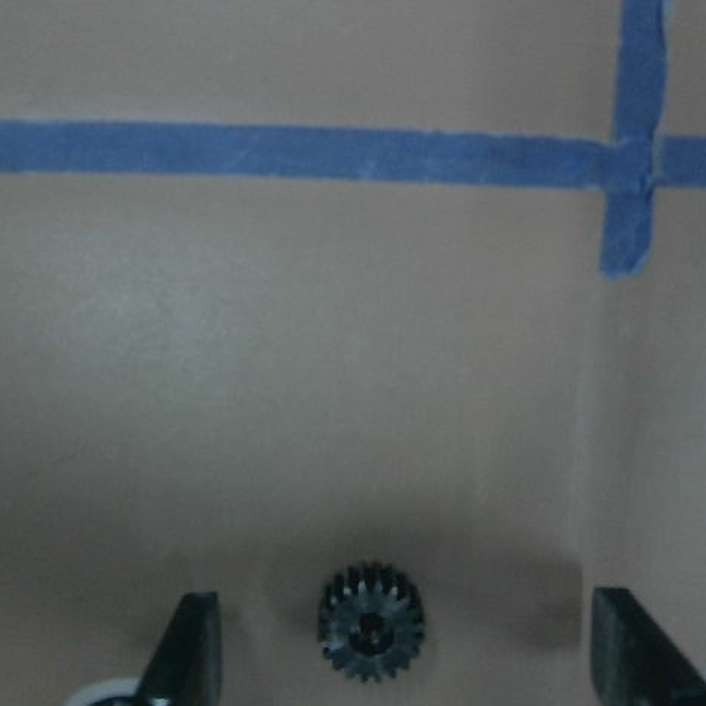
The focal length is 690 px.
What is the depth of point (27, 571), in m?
0.147
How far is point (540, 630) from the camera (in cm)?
14.9
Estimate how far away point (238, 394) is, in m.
0.142
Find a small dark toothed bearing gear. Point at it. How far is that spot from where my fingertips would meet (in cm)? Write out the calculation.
Where the fingertips would meet: pixel (401, 612), depth ~ 16.0 cm
Small dark toothed bearing gear: pixel (371, 615), depth ~ 14.4 cm
Forward = object depth - fingertip depth = 14.4 - 16.0 = -1.6 cm
Right of the fingertips ~ -0.7 cm
Down from the fingertips ~ -0.6 cm
Straight-line distance = sqrt(forward**2 + right**2 + down**2) = sqrt((-1.6)**2 + (-0.7)**2 + (-0.6)**2) = 1.8 cm
